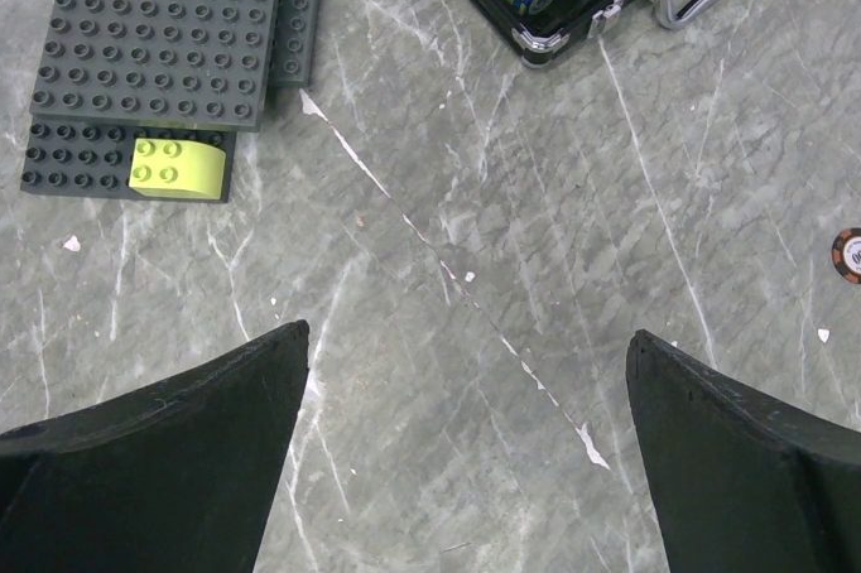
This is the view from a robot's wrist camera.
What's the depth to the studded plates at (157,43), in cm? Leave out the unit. 32
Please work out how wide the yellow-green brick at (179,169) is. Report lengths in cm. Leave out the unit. 4
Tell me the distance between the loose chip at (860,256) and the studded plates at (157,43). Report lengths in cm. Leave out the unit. 48
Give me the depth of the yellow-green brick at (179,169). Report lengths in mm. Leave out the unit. 333
